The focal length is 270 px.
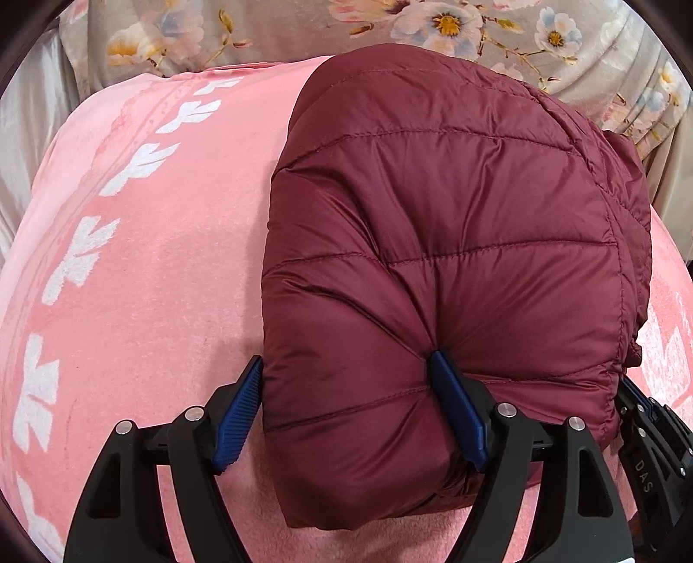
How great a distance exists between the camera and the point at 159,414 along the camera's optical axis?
0.107 metres

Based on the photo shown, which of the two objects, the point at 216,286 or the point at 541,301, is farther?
the point at 216,286

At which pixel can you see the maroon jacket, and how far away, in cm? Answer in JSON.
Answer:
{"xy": [455, 259], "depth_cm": 10.3}

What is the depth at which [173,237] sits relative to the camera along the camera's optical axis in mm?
171

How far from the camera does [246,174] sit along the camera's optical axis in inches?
8.47

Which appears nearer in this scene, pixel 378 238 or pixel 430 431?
pixel 430 431

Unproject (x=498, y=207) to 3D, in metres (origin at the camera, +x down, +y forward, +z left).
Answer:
(-0.036, 0.099, -0.065)

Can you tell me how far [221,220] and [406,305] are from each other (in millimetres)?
152

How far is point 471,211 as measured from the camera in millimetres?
101

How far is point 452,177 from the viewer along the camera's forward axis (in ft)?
0.333

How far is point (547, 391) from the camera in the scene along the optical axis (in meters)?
0.086

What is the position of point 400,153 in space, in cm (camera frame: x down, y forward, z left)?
(-6.0, 10.4, -2.3)

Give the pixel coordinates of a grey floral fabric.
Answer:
[269, 34]

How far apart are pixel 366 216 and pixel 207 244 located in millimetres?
122

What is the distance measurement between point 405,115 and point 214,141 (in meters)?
0.267

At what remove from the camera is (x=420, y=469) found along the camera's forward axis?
72mm

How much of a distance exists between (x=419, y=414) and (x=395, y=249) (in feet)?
0.210

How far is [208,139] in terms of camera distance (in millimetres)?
267
